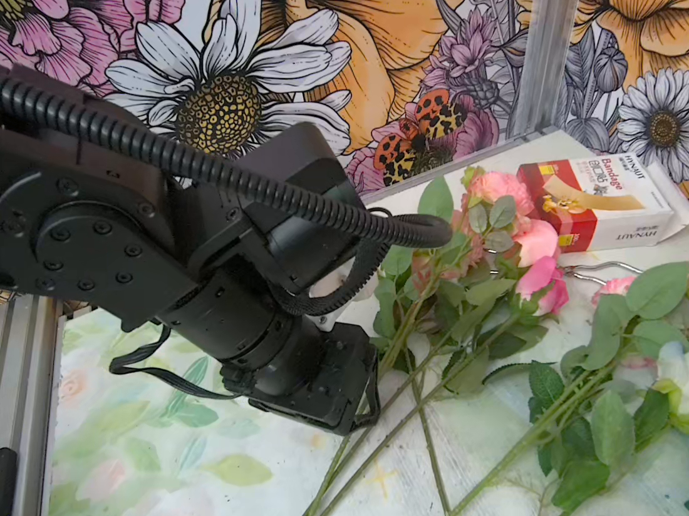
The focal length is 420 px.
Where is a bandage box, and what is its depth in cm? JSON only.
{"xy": [612, 202], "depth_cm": 44.6}
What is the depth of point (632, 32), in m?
0.477
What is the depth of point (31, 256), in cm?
15.3
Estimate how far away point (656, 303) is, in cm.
34.7
